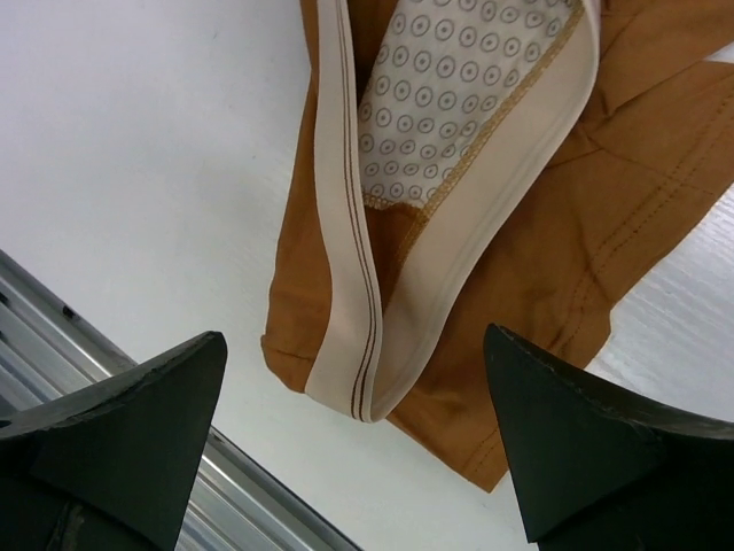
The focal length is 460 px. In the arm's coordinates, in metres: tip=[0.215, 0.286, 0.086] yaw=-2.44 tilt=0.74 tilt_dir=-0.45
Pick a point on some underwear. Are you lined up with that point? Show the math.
Underwear: at (574, 230)
Spot straight below the gripper: (379, 315)
Gap right in the image ~ 0.068 m
Gap up in the image ~ 0.031 m
Image right, in the arm's axes = (cos(yaw), sin(yaw)) = (cos(-2.44), sin(-2.44)) = (-0.764, -0.645)
Image up, in the arm's axes = (-sin(yaw), cos(yaw)) = (0.645, -0.764)
Move = gap right * image right + gap up * image up = 0.068 * (-0.764, -0.645) + 0.031 * (0.645, -0.764) = (-0.032, -0.068) m
New position = tip + move = (0.215, 0.286) + (-0.032, -0.068) = (0.183, 0.218) m
Length of the move = sqrt((-0.032)**2 + (-0.068)**2) = 0.075 m
Lined up (within 0.02 m)? 0.075 >= 0.02, so no
